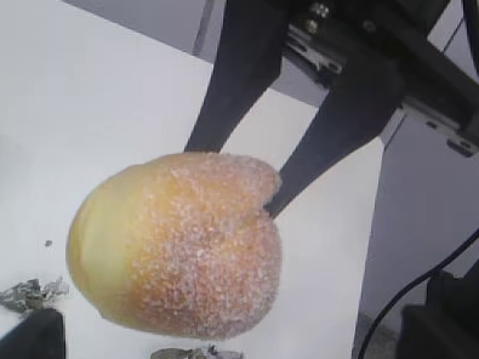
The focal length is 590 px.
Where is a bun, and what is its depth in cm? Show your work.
Location: (176, 255)
Opposite edges: (174, 154), (174, 335)
Apparent size = 335 - 154 = 181 px
True size ≈ 5.0 cm
Depth = focal length * true size / apparent size = 590 * 5.0 / 181 = 16.3 cm
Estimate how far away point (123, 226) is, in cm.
14.7
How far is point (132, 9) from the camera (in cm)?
91.9
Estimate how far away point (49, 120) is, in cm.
63.0
